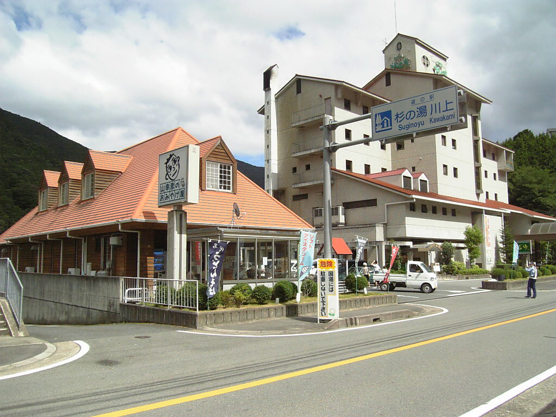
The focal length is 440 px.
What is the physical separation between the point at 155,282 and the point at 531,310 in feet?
44.4

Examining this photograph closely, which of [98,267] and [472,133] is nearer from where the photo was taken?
[98,267]

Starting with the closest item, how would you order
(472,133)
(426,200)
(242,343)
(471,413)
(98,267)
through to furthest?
(471,413) < (242,343) < (98,267) < (426,200) < (472,133)

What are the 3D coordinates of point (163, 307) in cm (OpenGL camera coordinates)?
(-351, -302, -1361)

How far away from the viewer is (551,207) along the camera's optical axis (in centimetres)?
6322

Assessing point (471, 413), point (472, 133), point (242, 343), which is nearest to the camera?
point (471, 413)

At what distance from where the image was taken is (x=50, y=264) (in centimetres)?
2384

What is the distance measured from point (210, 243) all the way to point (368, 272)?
53.2 feet

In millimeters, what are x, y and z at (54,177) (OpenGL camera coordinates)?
(-13433, 1872, -26672)

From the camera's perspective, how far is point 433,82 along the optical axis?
45344mm

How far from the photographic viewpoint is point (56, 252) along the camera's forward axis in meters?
23.5

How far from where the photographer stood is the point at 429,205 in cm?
3975

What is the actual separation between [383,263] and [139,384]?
31271 millimetres

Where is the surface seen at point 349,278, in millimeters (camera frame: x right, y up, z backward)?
(3069, -2976, -18969)

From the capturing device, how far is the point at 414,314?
49.9 feet

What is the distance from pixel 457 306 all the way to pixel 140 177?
1457cm

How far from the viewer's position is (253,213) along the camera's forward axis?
2098cm

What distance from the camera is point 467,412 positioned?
5.18m

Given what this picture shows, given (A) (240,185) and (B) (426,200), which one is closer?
(A) (240,185)

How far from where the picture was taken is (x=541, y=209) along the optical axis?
64.5 metres

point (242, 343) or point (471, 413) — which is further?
point (242, 343)

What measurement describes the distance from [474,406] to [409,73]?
1814 inches

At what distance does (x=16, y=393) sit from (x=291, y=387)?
3.77 metres
